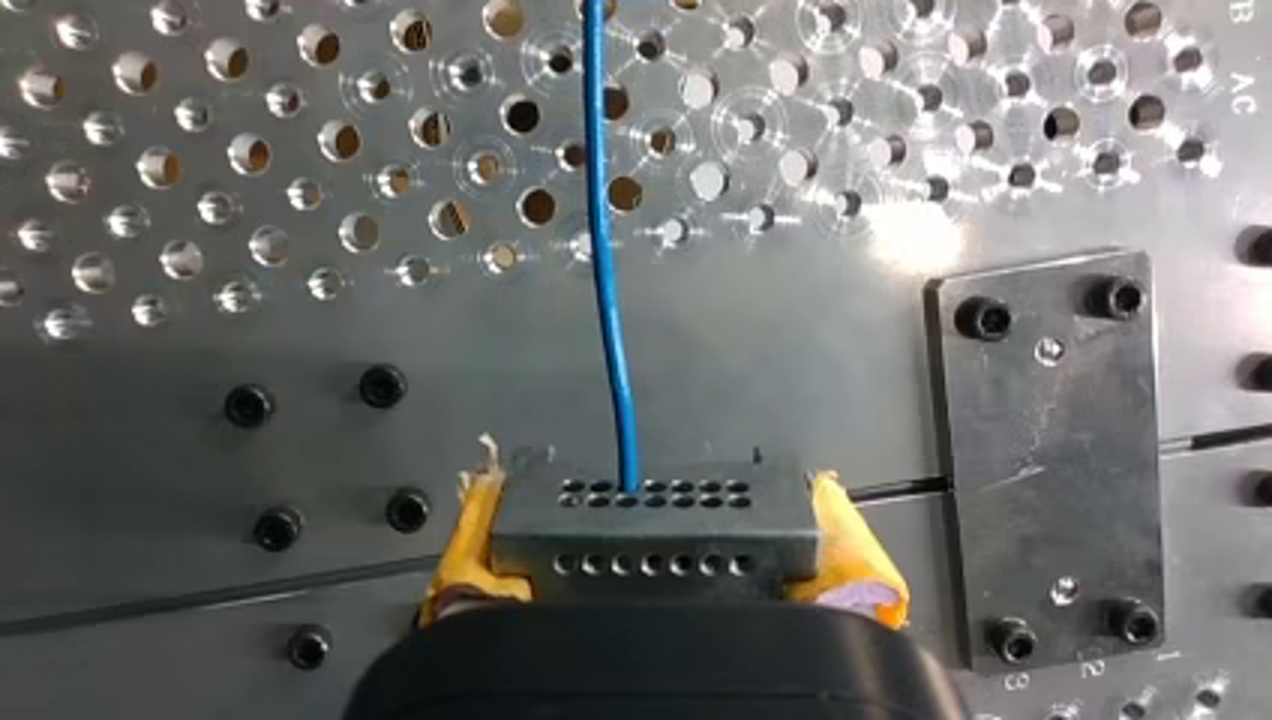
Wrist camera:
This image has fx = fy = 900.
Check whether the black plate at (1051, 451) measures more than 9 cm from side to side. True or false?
false
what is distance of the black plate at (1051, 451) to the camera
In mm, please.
217 mm.
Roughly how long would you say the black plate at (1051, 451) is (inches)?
Somewhere around 4.0 in.
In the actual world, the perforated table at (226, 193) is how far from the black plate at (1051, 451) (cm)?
Around 19.9 cm.
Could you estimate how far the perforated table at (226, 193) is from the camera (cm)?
Estimated at 20.1 cm.
